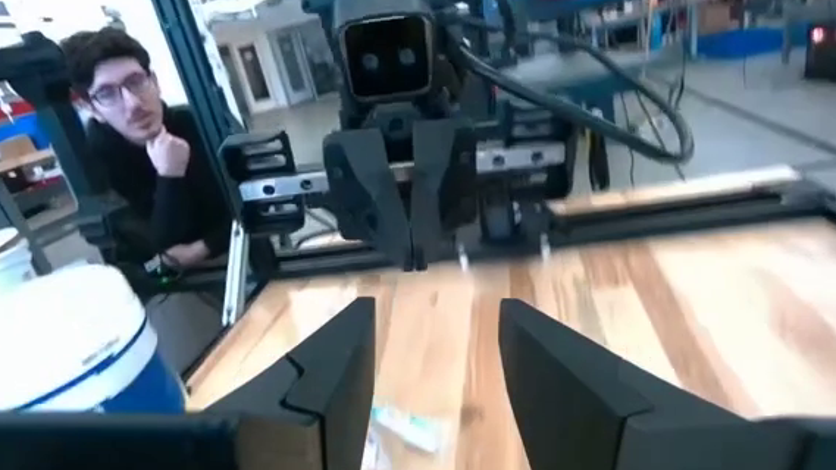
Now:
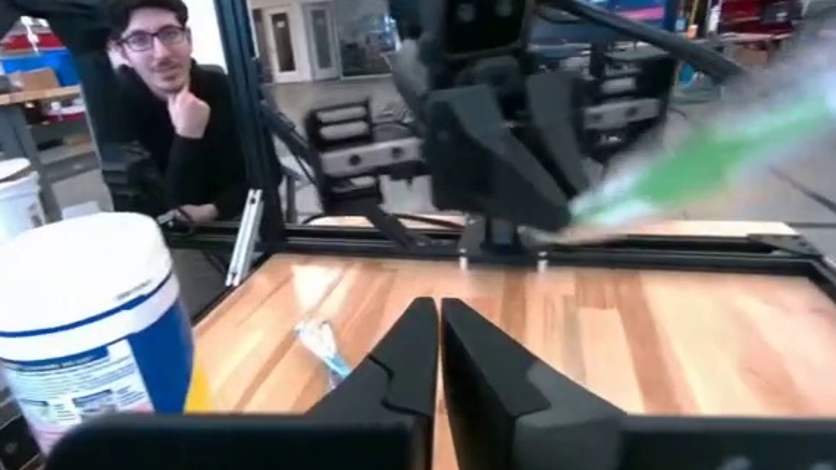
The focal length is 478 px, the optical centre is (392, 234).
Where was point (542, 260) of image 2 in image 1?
[545, 246]
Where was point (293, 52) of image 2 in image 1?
[265, 80]
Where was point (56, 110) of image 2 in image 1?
[39, 175]
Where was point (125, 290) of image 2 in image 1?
[91, 353]
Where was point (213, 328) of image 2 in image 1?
[213, 371]
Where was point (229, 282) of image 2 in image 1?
[226, 320]
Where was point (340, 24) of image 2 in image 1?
[307, 45]
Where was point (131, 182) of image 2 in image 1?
[109, 234]
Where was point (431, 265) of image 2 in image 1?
[431, 269]
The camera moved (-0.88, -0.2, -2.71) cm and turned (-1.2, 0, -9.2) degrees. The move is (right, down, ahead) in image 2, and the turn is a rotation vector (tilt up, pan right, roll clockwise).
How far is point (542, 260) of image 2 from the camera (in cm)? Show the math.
Match in image 1: (545, 246)
Lens distortion: small
Without the rotation = (545, 246) rotated by (1.2, 0, 9.2) degrees = (542, 260)
Shift in x = 542 - 542 = 0 px, too small to triangulate
Estimated depth: about 64.5 cm
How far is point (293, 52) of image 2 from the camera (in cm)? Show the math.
Match in image 1: (265, 80)
Lens distortion: small
Without the rotation = (265, 80) rotated by (1.2, 0, 9.2) degrees = (291, 50)
Shift in x = 291 - 293 = -2 px, too small to triangulate
Estimated depth: about 475.7 cm
